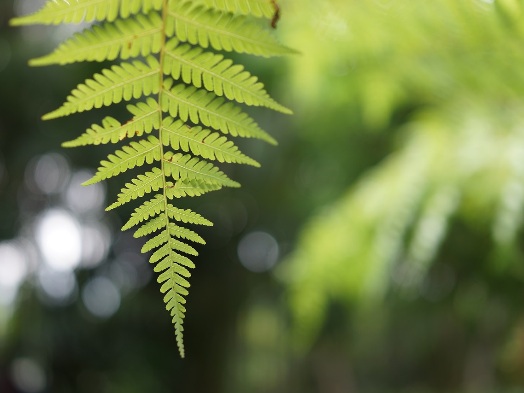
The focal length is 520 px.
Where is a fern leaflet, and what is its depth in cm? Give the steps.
Pixel: (109, 42)
Endpoints: (28, 62), (161, 27)
Size in the image = sqrt((161 - 28)**2 + (62 - 27)**2) = 138 px
True size ~ 7.2 cm
Distance = focal length * true size / size in the image = 520 * 7.2 / 138 = 27.1 cm
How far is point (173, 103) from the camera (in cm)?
27.4
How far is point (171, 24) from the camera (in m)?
0.27
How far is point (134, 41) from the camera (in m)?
0.27
